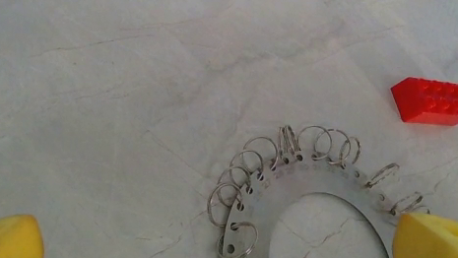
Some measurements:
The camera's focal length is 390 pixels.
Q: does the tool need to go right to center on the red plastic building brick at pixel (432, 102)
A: yes
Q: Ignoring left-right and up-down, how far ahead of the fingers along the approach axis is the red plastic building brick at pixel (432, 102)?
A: ~19.3 cm
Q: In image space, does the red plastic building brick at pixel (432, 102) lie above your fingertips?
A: yes
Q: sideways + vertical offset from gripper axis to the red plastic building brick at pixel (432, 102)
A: 16.8 cm right, 6.6 cm down
